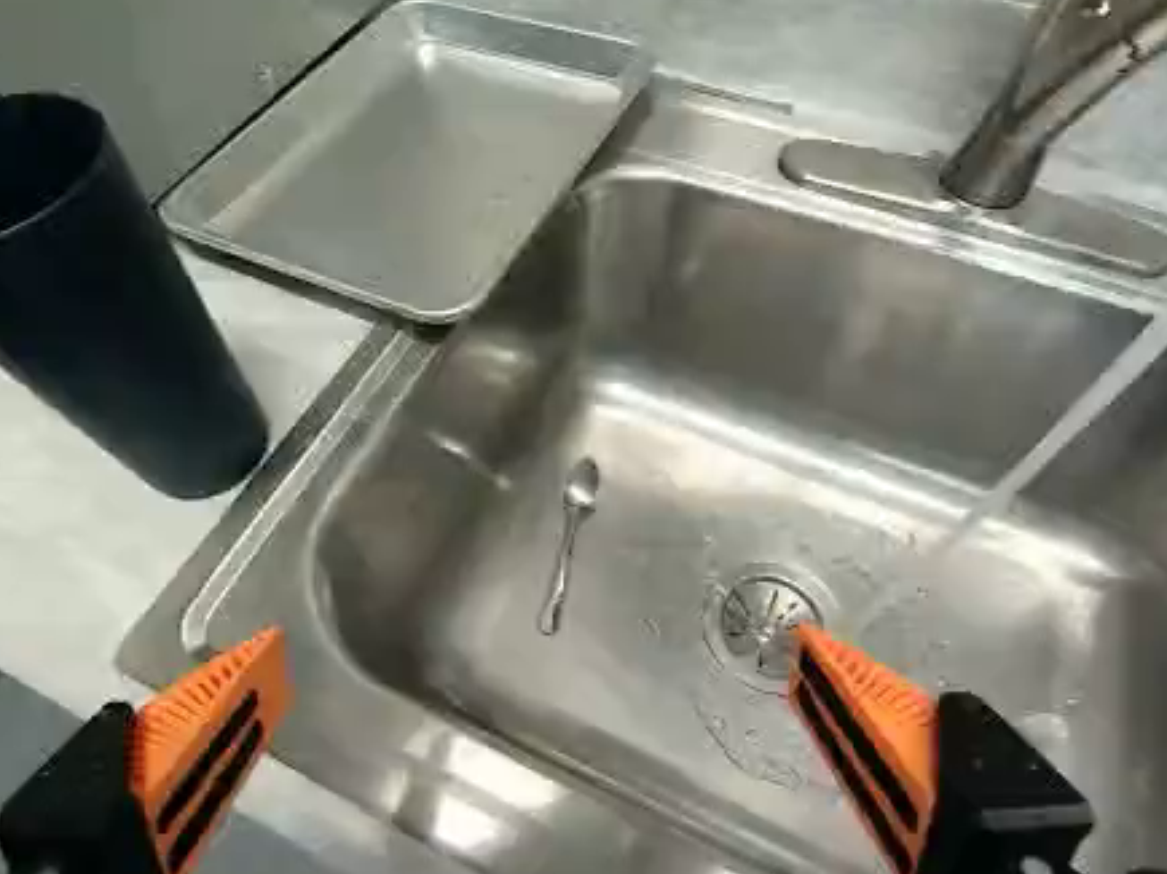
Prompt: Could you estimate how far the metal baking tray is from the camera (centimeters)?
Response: 46.8

